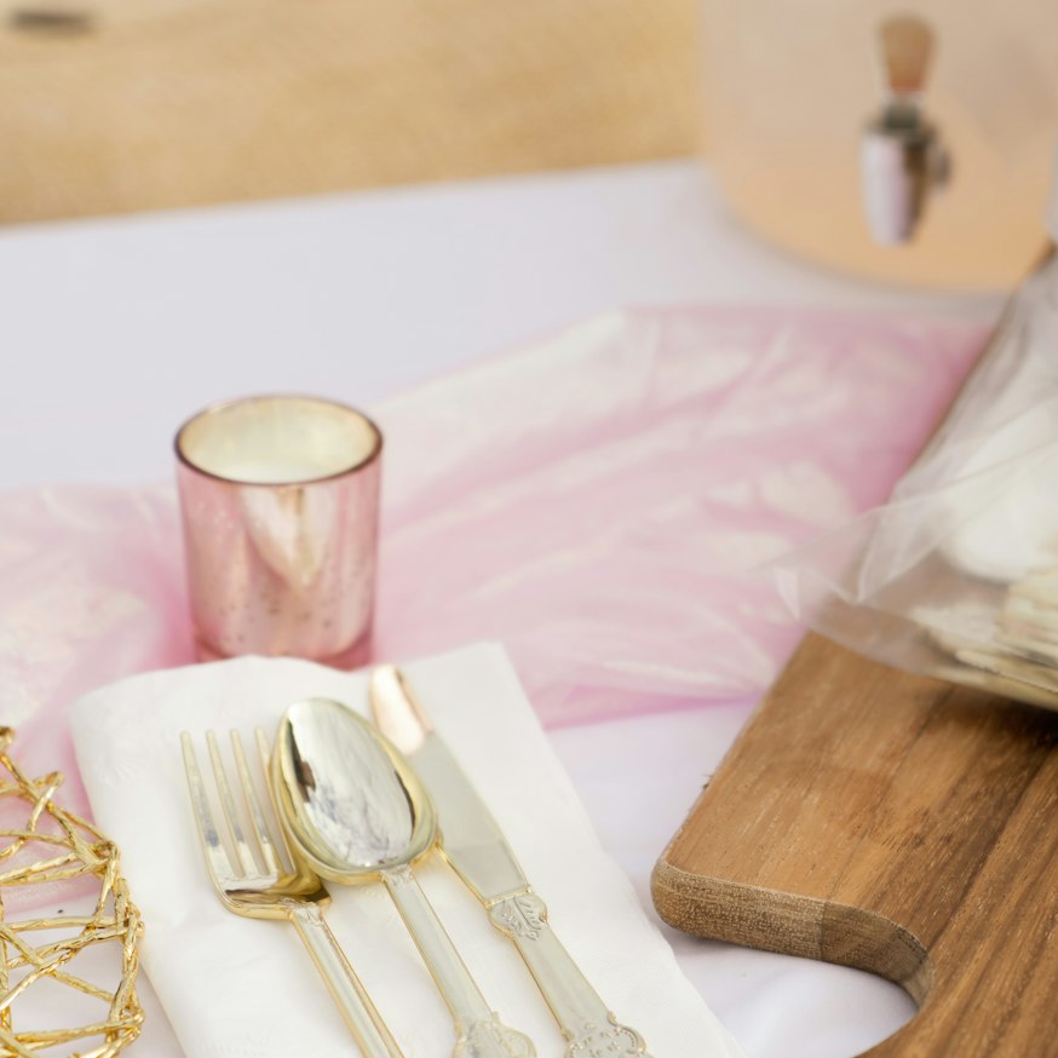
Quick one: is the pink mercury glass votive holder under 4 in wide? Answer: yes
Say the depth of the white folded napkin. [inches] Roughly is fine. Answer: about 29 in
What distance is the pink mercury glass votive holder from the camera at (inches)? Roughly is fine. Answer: about 33 in
